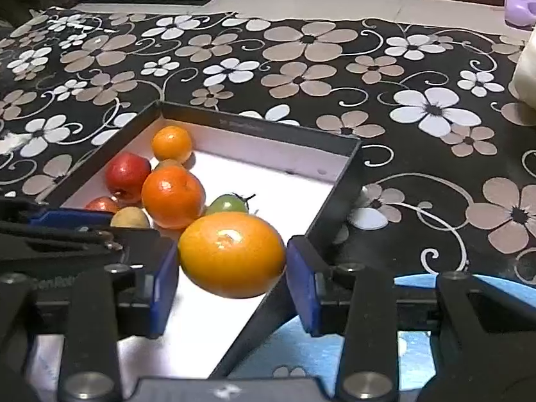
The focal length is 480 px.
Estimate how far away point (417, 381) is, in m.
0.191
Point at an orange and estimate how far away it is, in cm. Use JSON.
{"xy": [230, 254], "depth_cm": 14.3}
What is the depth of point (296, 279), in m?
0.121
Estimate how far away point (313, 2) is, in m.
1.778
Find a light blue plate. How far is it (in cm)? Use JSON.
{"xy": [287, 352], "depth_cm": 20.2}
